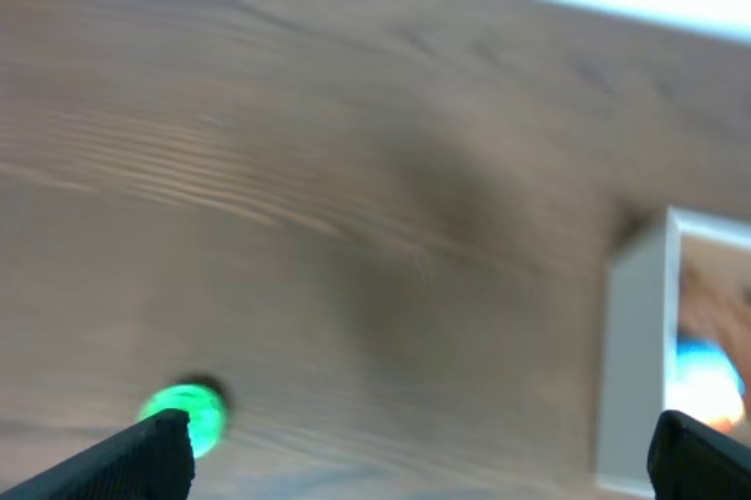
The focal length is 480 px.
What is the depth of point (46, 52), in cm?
45.9
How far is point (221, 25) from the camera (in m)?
0.490
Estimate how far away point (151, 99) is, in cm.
45.2
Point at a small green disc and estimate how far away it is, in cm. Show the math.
Location: (192, 398)
Edges: (156, 392), (220, 434)
Apparent span = √((220 − 156)² + (434 − 392)²) = 77 px
Physical span ≈ 5.5 cm
Depth = focal length × physical span ÷ apparent span = 480 × 5.5 ÷ 77 = 34.3 cm
